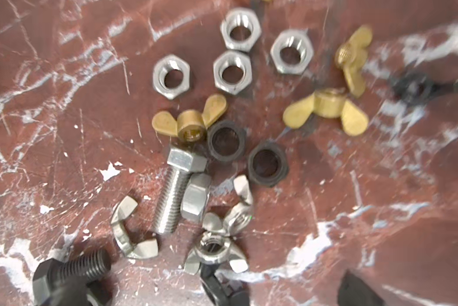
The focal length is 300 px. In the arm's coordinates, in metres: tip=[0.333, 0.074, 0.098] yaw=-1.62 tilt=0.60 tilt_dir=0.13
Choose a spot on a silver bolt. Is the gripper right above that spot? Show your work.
Silver bolt: at (176, 191)
Spot straight below the gripper: (223, 229)
Offset right in the image ≈ -0.028 m
Offset up in the image ≈ 0.021 m
Image right, in the arm's axes = (cos(yaw), sin(yaw)) = (cos(-1.62), sin(-1.62)) = (-0.049, -0.999)
Image up, in the arm's axes = (-sin(yaw), cos(yaw)) = (0.999, -0.049)
Move = offset right × image right + offset up × image up = -0.028 × (-0.049, -0.999) + 0.021 × (0.999, -0.049) = (0.022, 0.027) m
Target = tip + move = (0.333, 0.074) + (0.022, 0.027) = (0.355, 0.101) m
Distance to move = √(0.022² + 0.027²) = 0.035 m
Lined up (within 0.02 m)? 0.035 ≥ 0.02, so no
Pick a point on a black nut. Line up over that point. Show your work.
Black nut: at (225, 293)
Spot straight below the gripper: (223, 229)
Offset right in the image ≈ 0.001 m
Offset up in the image ≈ -0.032 m
Image right, in the arm's axes = (cos(yaw), sin(yaw)) = (cos(-1.62), sin(-1.62)) = (-0.049, -0.999)
Image up, in the arm's axes = (-sin(yaw), cos(yaw)) = (0.999, -0.049)
Move = offset right × image right + offset up × image up = 0.001 × (-0.049, -0.999) + (-0.032) × (0.999, -0.049) = (-0.032, 0.001) m
Target = tip + move = (0.333, 0.074) + (-0.032, 0.001) = (0.301, 0.075) m
Distance to move = √((-0.032)² + 0.001²) = 0.032 m
Already lined up (within 0.02 m)? 0.032 ≥ 0.02, so no
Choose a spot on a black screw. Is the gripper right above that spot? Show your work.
Black screw: at (73, 267)
Spot straight below the gripper: (223, 229)
Offset right in the image ≈ -0.091 m
Offset up in the image ≈ -0.022 m
Image right, in the arm's axes = (cos(yaw), sin(yaw)) = (cos(-1.62), sin(-1.62)) = (-0.049, -0.999)
Image up, in the arm's axes = (-sin(yaw), cos(yaw)) = (0.999, -0.049)
Move = offset right × image right + offset up × image up = -0.091 × (-0.049, -0.999) + (-0.022) × (0.999, -0.049) = (-0.018, 0.092) m
Target = tip + move = (0.333, 0.074) + (-0.018, 0.092) = (0.315, 0.166) m
Distance to move = √((-0.018)² + 0.092²) = 0.094 m
Lined up (within 0.02 m)? 0.094 ≥ 0.02, so no
